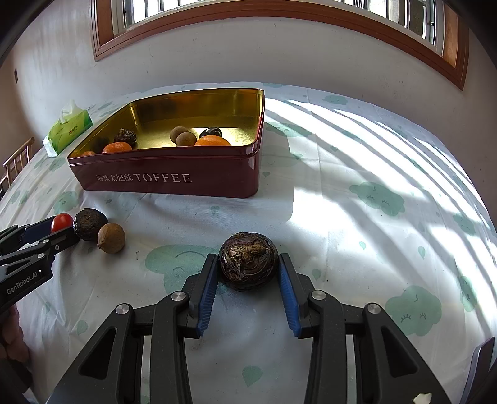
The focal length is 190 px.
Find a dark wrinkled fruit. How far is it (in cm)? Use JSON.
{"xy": [247, 255], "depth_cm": 10.7}
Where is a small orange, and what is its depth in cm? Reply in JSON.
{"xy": [118, 146], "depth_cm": 18.1}
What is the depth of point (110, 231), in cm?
11.9
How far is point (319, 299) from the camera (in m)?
0.07
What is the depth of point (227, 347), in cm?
9.2
